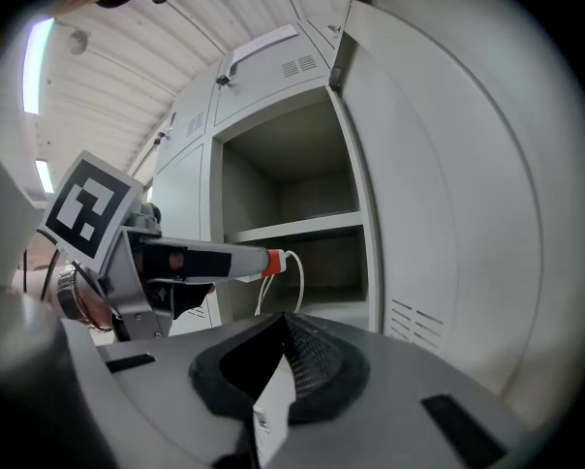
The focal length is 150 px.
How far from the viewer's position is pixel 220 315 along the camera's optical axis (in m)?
0.229

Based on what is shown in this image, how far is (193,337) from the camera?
5.4 centimetres

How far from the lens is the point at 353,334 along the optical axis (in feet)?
0.213

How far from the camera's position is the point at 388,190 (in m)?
0.131

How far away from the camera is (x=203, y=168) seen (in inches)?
10.11

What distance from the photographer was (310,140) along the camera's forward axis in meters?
0.332

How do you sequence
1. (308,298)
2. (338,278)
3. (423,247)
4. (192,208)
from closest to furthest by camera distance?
(423,247) → (192,208) → (308,298) → (338,278)

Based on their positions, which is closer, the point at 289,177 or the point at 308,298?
the point at 308,298

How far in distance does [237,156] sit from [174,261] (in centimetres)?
33.5

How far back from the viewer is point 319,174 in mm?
560

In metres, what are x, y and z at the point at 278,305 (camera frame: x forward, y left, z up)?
(0.403, 0.041, -0.210)

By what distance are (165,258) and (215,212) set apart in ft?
0.605

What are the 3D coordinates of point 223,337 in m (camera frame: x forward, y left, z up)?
(0.060, 0.034, -0.052)

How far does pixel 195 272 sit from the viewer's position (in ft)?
0.318

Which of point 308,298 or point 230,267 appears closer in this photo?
point 230,267

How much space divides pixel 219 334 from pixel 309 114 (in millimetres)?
343

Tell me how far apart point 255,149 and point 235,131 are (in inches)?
3.19

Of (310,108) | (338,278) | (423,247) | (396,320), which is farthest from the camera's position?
(338,278)

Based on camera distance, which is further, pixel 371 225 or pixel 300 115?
pixel 300 115

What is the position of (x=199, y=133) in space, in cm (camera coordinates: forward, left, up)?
(27.8, 22.4, 24.8)

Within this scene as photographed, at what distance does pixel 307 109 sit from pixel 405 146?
21.5cm

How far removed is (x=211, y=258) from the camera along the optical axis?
105 mm

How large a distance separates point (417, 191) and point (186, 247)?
18.1cm
